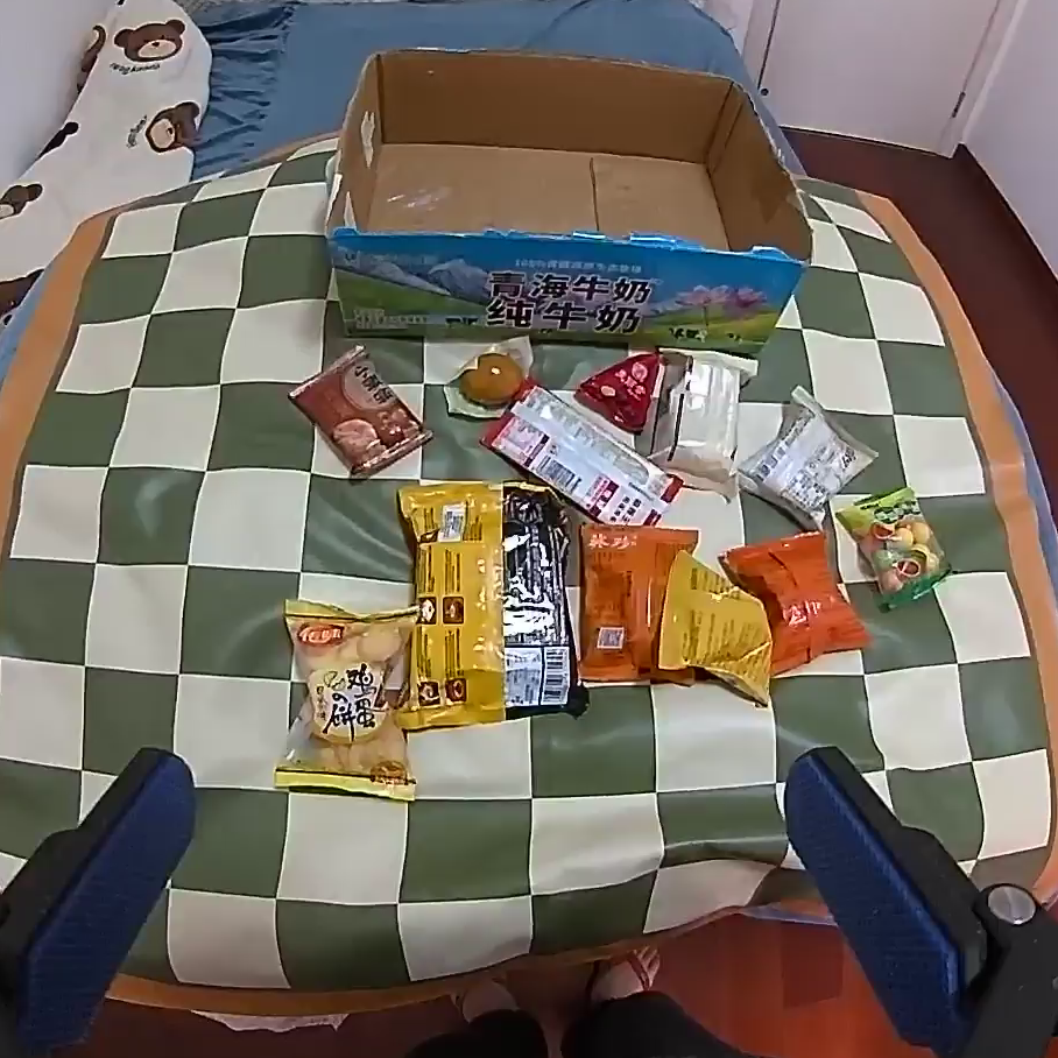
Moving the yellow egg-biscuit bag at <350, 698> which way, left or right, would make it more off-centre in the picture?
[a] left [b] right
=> a
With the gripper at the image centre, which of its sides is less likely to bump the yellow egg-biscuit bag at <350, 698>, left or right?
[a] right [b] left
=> a
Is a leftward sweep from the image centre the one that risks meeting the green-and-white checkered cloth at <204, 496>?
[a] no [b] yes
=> b
